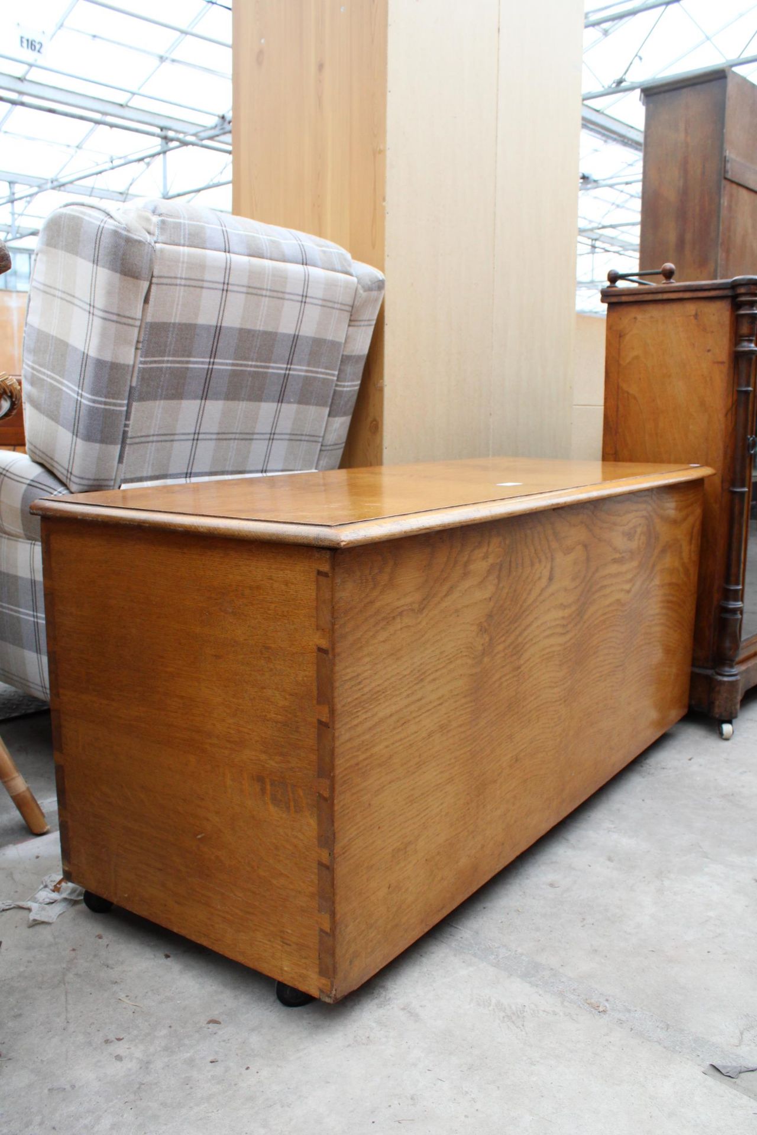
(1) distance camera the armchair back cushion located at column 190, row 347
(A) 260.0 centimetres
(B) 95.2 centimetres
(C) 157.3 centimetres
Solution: (A) 260.0 centimetres
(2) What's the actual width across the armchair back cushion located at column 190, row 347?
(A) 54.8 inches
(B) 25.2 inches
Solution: (B) 25.2 inches
